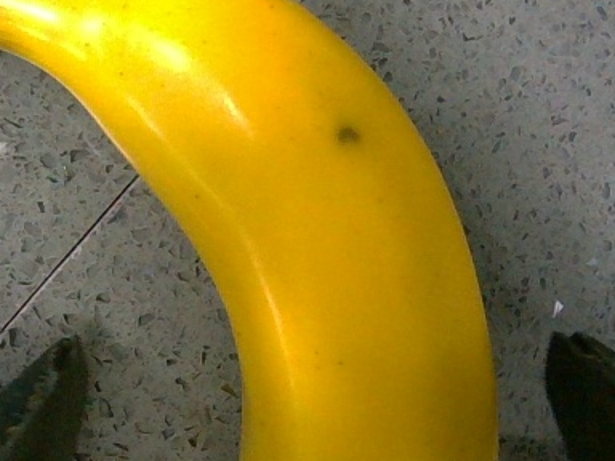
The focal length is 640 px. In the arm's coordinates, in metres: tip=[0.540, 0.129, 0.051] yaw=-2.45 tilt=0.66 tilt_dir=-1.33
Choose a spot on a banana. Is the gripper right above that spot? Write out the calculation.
Banana: at (298, 176)
Spot straight below the gripper: (294, 350)
Gap right in the picture ~ -0.006 m
Gap up in the picture ~ 0.026 m
Picture right, in the arm's axes = (cos(yaw), sin(yaw)) = (cos(-2.45), sin(-2.45)) = (-0.770, -0.638)
Picture up, in the arm's axes = (-sin(yaw), cos(yaw)) = (0.638, -0.770)
Move = gap right * picture right + gap up * picture up = -0.006 * (-0.770, -0.638) + 0.026 * (0.638, -0.770) = (0.021, -0.016) m
New position = tip + move = (0.540, 0.129) + (0.021, -0.016) = (0.561, 0.113) m
Distance to move = sqrt(0.021**2 + (-0.016)**2) = 0.026 m
Lined up (within 0.02 m)? 0.026 >= 0.02, so no
